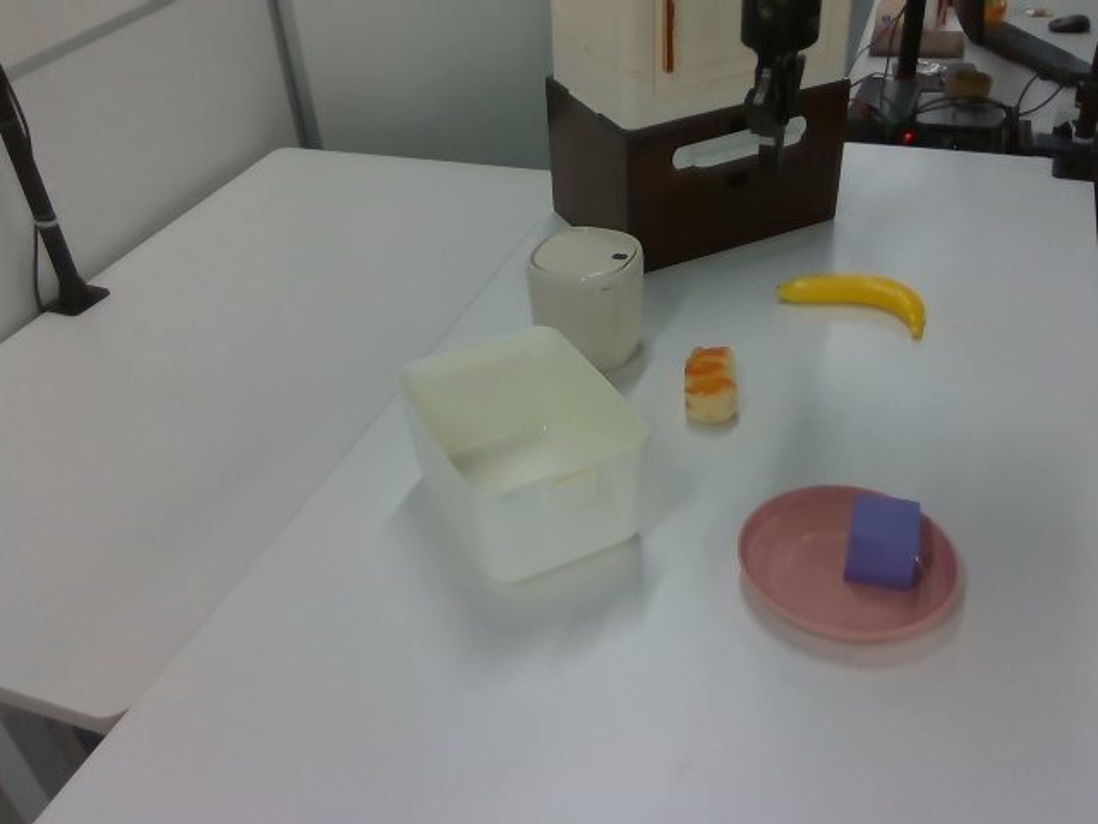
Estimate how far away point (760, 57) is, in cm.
100.4
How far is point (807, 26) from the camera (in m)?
0.982
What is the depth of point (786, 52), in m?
0.993
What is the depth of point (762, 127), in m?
1.052
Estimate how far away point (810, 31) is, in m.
0.989
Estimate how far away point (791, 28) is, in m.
0.978
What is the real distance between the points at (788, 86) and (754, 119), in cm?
4.5
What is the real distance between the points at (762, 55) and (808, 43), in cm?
4.4
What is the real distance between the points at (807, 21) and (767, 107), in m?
0.083
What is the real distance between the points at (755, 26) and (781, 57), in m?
0.039
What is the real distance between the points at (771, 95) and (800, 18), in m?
0.081
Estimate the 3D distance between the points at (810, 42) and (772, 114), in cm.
7.3
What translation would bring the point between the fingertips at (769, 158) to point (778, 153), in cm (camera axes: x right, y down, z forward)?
0.5, -0.1, -1.8
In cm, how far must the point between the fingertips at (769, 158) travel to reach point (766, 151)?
2.0
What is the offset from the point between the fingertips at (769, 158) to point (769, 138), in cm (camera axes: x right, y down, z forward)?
-0.7, -1.3, -3.2
